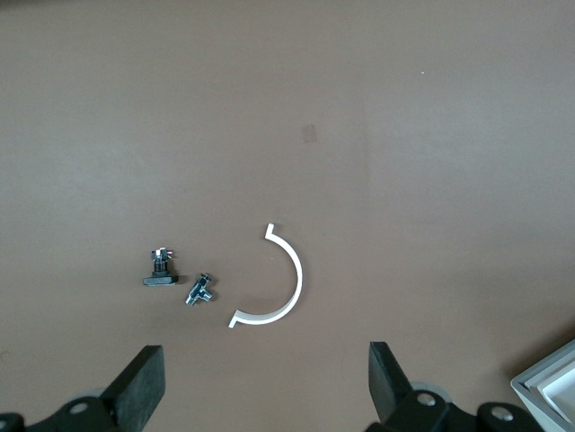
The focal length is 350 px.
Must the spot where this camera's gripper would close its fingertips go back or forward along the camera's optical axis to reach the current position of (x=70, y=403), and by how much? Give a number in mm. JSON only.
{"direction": "back", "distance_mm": 60}

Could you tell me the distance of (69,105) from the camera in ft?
1.958

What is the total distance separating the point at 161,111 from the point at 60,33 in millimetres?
214

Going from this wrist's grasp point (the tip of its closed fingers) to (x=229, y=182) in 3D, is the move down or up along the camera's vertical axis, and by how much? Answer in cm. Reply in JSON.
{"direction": "up", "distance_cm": 12.7}

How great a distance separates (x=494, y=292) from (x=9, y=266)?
86.4 cm

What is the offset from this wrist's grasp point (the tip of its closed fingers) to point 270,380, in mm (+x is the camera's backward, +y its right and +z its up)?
(-461, -25, -227)

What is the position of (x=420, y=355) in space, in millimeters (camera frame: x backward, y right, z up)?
(-615, 230, -241)

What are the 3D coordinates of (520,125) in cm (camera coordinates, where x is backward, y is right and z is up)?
(-57.9, 38.6, 15.8)

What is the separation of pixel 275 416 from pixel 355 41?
66.9cm

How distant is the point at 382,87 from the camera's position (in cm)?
58.0

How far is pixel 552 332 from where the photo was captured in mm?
604

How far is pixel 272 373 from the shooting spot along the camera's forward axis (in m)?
0.625

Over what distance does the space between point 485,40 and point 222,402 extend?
0.773m

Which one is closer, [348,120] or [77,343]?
[348,120]

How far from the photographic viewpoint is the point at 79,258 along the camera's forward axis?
618 mm

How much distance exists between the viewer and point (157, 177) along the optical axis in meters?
0.603

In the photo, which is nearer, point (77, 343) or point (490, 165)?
point (490, 165)

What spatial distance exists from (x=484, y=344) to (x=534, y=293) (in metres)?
0.122

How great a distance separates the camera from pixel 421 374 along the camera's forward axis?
61.7 cm

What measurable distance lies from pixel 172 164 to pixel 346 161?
0.982ft

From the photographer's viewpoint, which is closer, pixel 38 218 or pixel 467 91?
pixel 467 91

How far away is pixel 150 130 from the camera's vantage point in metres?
0.596

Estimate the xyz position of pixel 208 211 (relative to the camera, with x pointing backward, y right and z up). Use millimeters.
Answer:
(-605, -141, 14)

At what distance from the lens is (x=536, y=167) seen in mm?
583

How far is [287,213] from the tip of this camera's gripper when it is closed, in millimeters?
443
